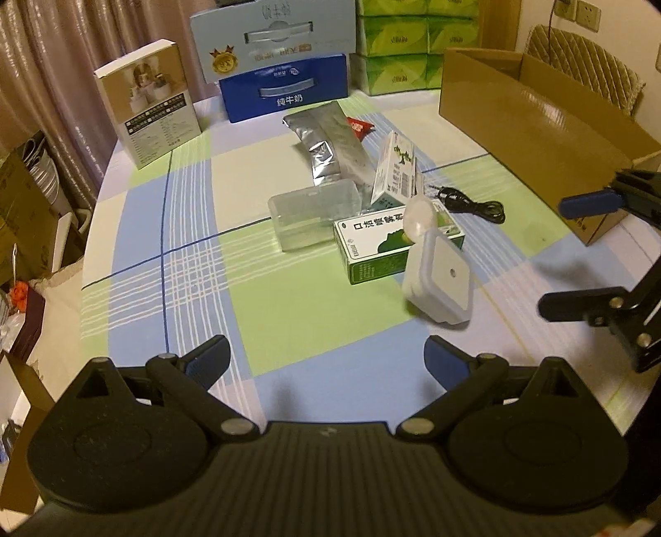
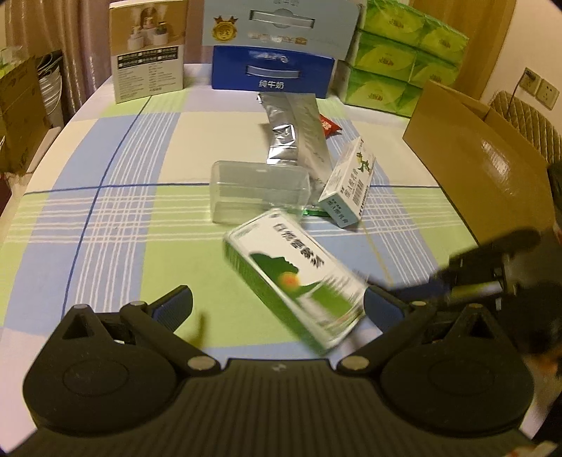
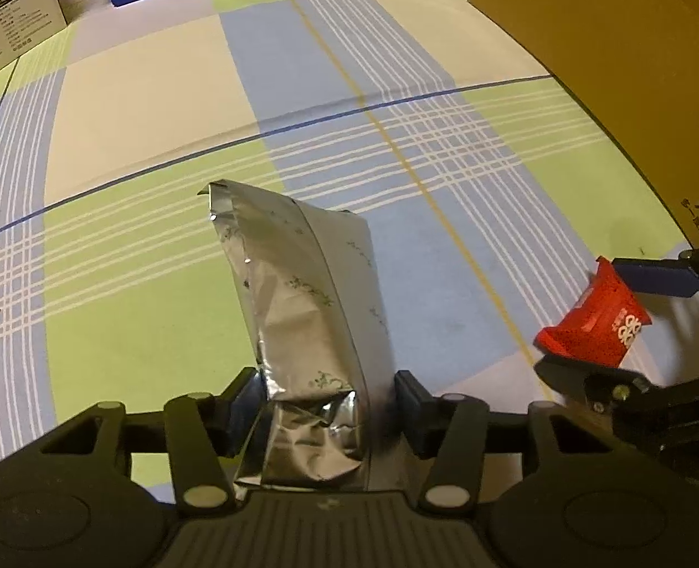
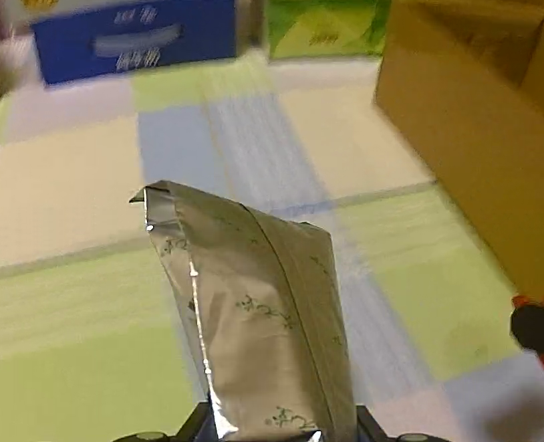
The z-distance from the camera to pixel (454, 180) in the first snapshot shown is 368 mm.
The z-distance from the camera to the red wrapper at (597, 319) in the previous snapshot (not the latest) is 167 mm.
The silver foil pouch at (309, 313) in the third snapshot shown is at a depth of 114 mm.
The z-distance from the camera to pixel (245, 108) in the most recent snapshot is 507 mm.
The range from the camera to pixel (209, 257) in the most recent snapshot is 122 mm.
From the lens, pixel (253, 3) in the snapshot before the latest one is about 312 mm away.
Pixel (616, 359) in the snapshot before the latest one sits 161 mm from the camera.
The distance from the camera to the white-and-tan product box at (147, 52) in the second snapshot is 331 mm.
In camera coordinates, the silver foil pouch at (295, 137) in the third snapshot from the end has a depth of 269 mm.
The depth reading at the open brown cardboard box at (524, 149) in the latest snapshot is 313 mm.
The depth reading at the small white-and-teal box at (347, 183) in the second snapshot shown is 254 mm.
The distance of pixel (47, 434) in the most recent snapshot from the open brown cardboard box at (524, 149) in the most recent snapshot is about 361 mm.
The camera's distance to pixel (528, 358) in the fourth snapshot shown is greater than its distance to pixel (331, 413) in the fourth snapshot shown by 201 mm.
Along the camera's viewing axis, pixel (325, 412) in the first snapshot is 212 mm out.
